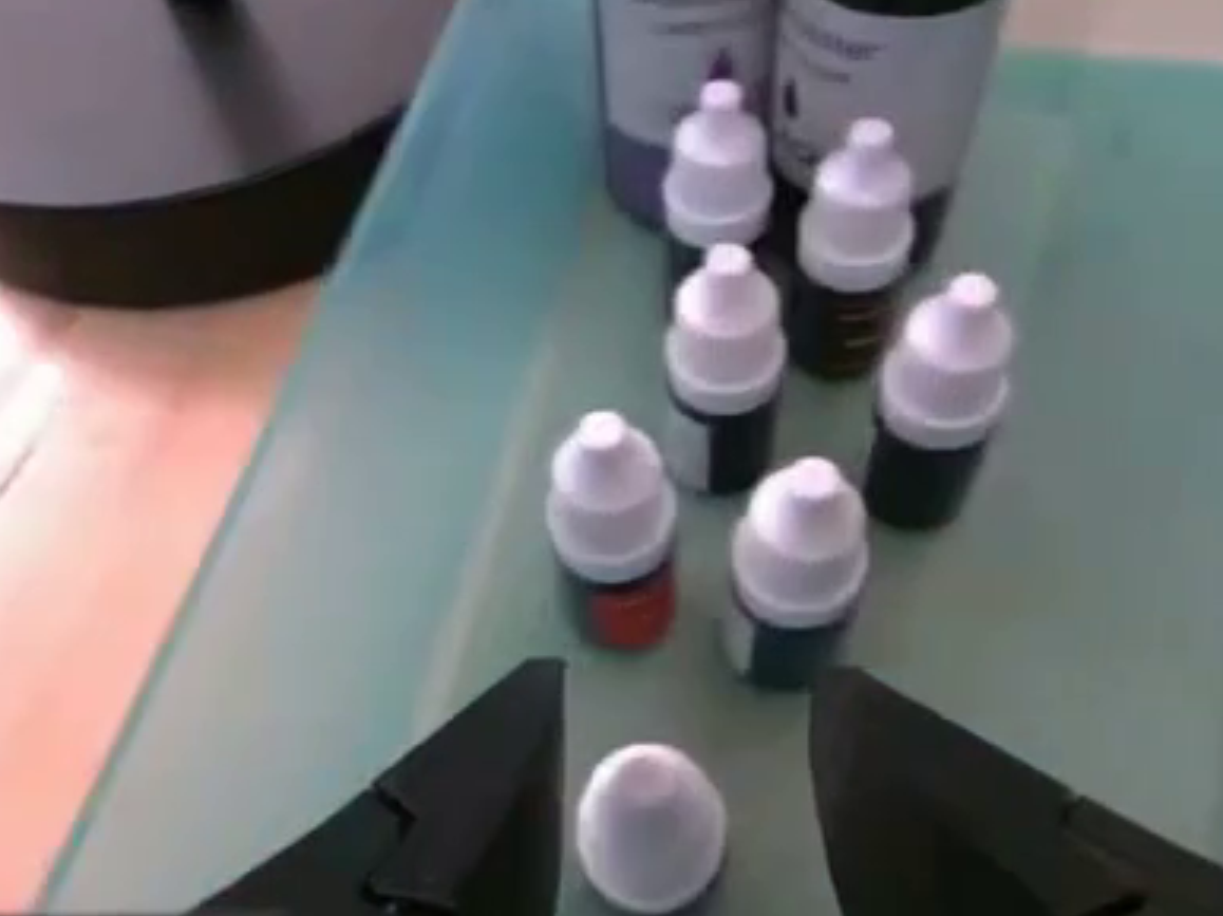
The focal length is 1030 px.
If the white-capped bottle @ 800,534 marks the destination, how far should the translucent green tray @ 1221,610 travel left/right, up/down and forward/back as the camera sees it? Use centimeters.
Left by 7.4 cm; up by 1.2 cm; back by 3.2 cm.

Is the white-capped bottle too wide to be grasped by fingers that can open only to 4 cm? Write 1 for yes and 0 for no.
0

